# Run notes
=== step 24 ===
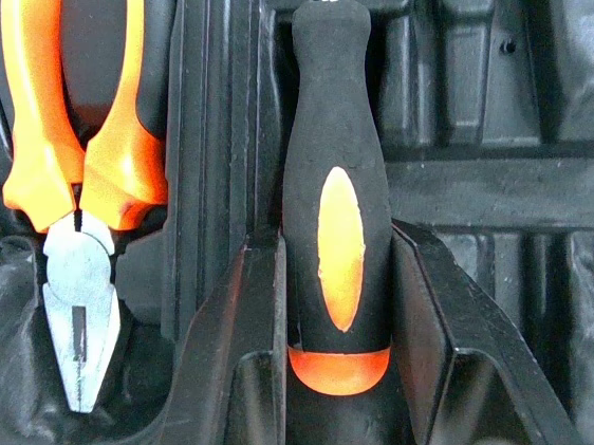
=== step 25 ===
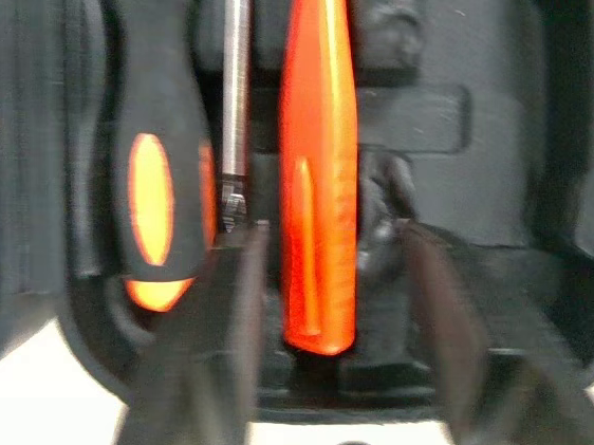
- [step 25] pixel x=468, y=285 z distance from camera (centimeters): 7.9
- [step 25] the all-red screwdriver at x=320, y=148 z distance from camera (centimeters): 9.9
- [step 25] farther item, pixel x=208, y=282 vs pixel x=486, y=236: pixel x=486, y=236
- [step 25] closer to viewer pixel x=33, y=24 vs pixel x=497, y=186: pixel x=33, y=24
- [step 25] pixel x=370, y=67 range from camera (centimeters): 10.3
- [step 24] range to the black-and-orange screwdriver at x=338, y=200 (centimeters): 7.7
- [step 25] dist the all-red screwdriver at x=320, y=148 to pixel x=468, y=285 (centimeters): 4.5
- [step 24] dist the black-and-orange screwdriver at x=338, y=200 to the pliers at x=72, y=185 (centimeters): 7.1
